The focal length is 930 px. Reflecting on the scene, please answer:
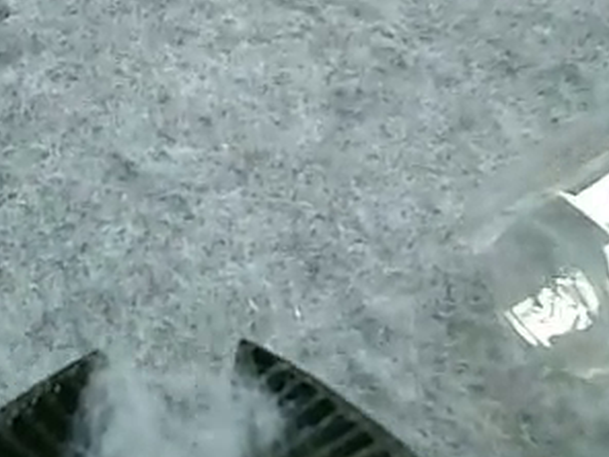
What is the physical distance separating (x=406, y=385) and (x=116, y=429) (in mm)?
69

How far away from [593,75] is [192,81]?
8.5 centimetres

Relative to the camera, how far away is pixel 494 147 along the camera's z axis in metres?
0.200

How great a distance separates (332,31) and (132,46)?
0.045 meters

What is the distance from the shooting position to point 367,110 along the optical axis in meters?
0.203

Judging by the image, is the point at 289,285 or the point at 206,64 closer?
the point at 289,285

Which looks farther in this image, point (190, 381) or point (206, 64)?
point (206, 64)

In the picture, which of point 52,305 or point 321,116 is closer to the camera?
point 52,305

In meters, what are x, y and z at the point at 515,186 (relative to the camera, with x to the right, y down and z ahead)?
(0.042, -0.008, 0.196)

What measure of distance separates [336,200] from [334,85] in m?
0.028

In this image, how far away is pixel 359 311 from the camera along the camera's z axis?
18.3 cm

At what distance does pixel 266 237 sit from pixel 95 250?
0.035 meters

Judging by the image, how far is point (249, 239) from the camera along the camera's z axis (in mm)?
189

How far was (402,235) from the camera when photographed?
19.1 centimetres

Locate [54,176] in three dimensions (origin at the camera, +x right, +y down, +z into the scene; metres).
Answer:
(-0.053, -0.011, 0.194)

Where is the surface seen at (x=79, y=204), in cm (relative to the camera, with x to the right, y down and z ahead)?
(-4.7, -0.5, 19.1)

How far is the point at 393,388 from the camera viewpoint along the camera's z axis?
0.580 ft

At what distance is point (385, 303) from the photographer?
184 millimetres

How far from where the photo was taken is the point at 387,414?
175mm

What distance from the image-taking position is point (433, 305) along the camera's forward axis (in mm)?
185
